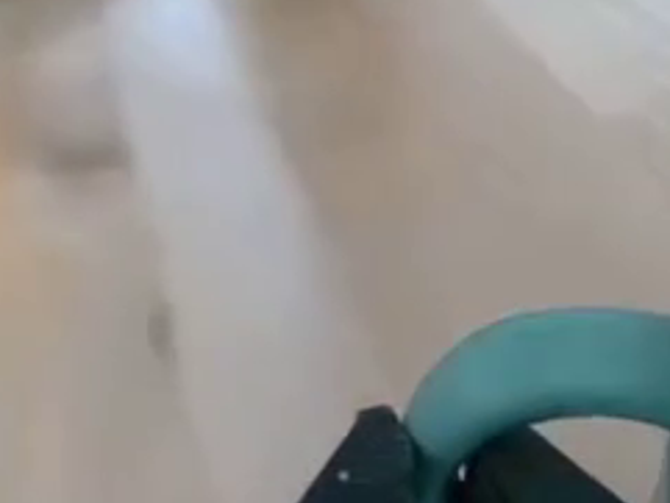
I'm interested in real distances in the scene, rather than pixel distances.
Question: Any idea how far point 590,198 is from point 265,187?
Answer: The distance is about 95 millimeters.

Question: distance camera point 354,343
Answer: Depth: 220 millimeters.

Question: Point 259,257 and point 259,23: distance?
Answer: About 145 millimeters apart.

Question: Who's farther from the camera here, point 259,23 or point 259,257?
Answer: Point 259,23, I'd say.

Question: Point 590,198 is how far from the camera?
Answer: It's roughly 255 millimeters from the lens.

